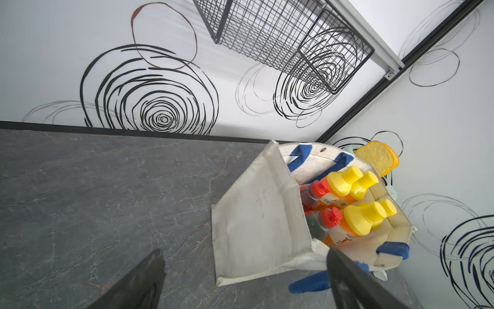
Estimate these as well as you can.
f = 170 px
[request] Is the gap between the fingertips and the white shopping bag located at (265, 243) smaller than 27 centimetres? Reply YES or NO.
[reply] YES
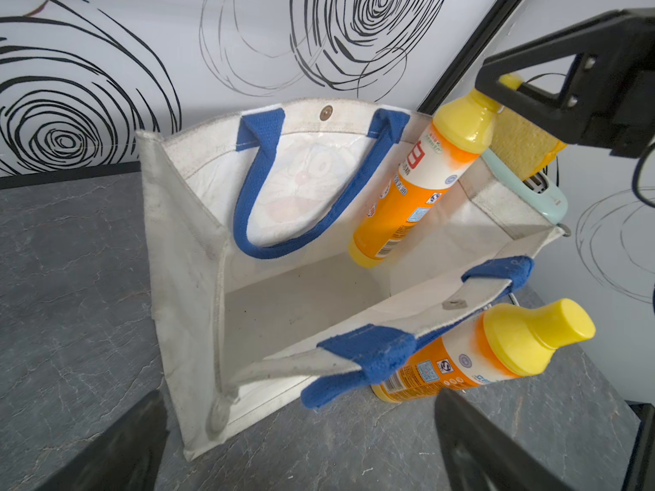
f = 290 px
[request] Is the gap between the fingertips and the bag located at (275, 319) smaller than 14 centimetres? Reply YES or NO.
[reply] NO
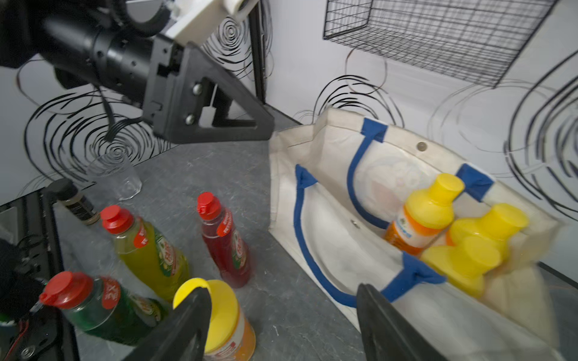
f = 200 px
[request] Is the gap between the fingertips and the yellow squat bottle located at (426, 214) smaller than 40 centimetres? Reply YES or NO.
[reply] YES
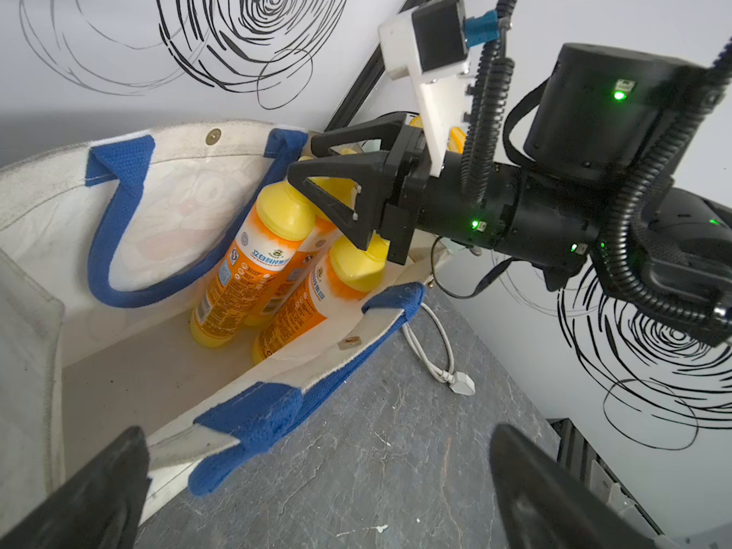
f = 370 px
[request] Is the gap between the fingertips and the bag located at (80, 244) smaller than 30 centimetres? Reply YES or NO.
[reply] YES
